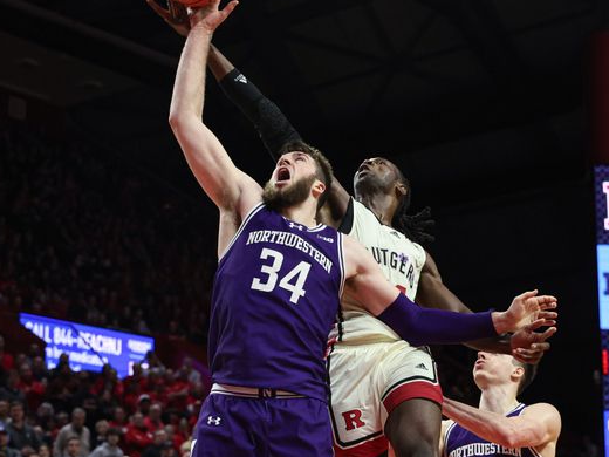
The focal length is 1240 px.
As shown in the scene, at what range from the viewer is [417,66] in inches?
1025

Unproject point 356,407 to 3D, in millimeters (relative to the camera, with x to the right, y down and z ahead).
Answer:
(227, 778, 5420)

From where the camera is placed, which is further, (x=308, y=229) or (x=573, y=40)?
(x=573, y=40)

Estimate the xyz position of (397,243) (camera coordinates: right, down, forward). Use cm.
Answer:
(44, 7, 585)

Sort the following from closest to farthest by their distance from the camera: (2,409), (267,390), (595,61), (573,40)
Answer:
(267,390) < (2,409) < (595,61) < (573,40)

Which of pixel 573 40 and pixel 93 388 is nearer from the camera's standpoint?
pixel 93 388

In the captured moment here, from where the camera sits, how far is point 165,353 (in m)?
24.1

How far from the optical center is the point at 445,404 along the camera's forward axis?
5.64 metres

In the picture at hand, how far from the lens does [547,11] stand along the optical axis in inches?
946

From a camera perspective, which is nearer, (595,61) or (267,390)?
(267,390)

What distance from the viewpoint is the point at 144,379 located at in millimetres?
18997

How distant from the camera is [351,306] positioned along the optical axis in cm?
566

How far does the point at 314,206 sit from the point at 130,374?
58.6 ft

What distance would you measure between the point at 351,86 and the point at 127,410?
1119cm

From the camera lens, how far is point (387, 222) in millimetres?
6241

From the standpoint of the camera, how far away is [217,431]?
4.36 m

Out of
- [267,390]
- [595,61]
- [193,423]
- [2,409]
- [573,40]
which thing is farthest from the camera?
[573,40]

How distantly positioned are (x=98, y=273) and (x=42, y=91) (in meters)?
5.86

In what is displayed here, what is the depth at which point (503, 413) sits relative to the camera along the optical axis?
6191 mm

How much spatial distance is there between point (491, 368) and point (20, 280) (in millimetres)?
18314

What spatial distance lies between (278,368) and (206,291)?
23620 millimetres

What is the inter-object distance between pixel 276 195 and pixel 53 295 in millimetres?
19589

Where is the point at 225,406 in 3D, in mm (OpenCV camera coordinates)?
(-280, 628, 4401)
